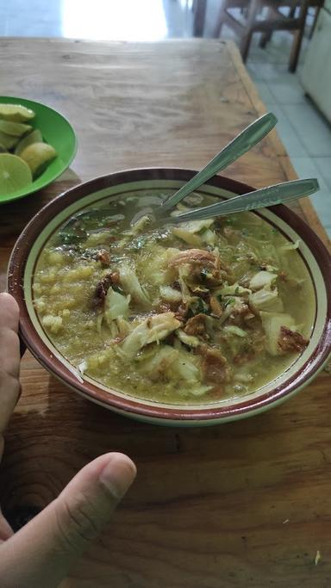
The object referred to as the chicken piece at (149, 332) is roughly 3.6 centimetres long.
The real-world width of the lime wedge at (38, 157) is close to 2.3 centimetres.
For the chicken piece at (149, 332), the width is 1.4 centimetres.
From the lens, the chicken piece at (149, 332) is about 43.0 centimetres away.
